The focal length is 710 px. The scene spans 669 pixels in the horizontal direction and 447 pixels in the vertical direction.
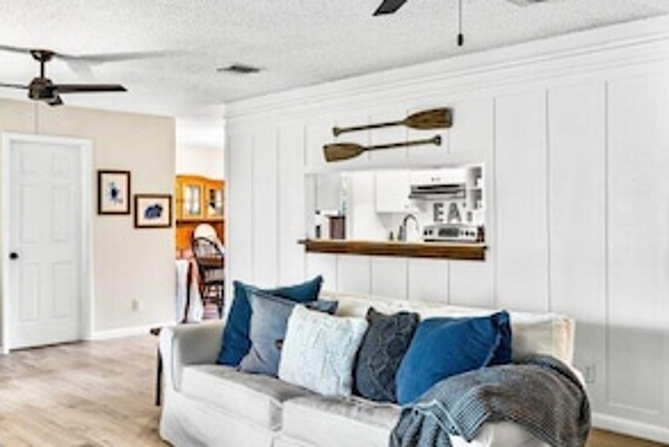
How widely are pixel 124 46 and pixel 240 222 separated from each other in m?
2.35

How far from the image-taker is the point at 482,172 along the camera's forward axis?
15.9 ft

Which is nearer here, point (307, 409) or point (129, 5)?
point (307, 409)

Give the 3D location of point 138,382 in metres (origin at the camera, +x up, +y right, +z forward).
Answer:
(-1.21, -1.51, 5.38)

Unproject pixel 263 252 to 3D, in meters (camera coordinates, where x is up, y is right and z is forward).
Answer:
(-0.26, -0.65, 6.37)

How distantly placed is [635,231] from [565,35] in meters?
1.25

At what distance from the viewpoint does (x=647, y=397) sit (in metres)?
4.05

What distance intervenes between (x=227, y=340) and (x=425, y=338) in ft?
4.41

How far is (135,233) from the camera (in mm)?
7509

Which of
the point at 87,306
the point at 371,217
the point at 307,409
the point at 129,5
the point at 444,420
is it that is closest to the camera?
the point at 444,420

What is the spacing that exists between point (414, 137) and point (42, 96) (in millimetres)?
2599

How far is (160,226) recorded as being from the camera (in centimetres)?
773

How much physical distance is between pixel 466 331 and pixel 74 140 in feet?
17.1

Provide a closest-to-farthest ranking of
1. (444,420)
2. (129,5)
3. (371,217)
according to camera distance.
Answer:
(444,420) → (129,5) → (371,217)

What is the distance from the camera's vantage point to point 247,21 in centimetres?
403

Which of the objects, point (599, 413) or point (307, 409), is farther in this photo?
point (599, 413)

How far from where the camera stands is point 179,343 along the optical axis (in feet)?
12.8

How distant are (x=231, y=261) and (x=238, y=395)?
333 centimetres

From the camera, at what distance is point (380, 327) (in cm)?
336

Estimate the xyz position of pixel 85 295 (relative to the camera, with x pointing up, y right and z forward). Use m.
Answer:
(-0.73, -2.53, 7.12)

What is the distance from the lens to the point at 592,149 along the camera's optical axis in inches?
168

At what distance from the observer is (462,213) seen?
5025 millimetres

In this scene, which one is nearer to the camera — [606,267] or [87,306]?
[606,267]
